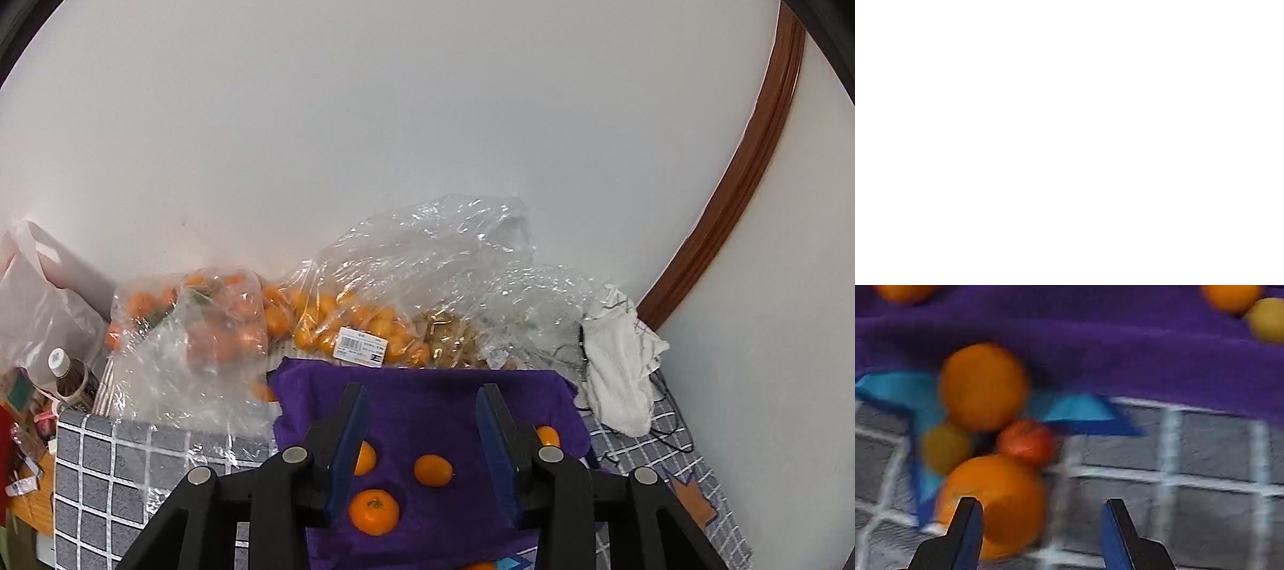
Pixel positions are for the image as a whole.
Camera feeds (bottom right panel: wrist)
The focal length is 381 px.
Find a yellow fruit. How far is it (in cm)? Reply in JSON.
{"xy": [946, 446], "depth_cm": 16.1}
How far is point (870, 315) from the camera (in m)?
0.236
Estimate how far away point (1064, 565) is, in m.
0.141
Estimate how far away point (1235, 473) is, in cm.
14.6
